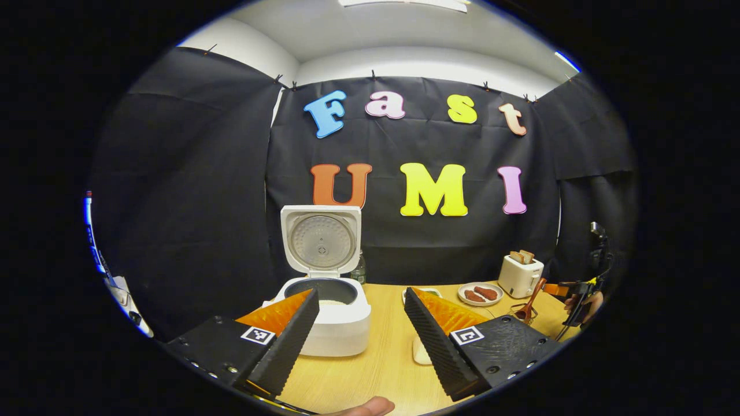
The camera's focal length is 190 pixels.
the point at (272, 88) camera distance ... 30.1 in
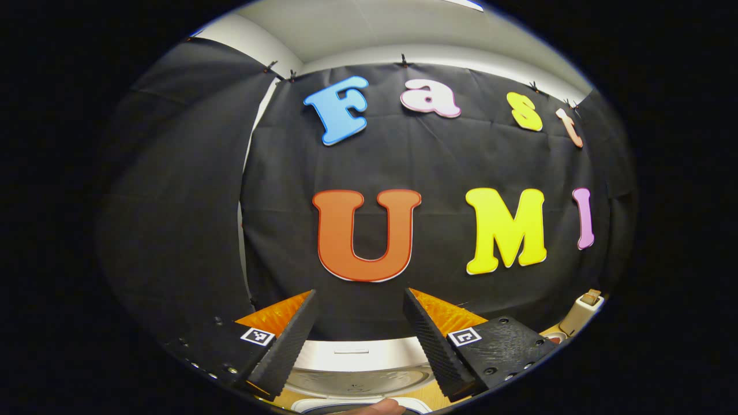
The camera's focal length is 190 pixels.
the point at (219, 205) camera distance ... 16.5 in
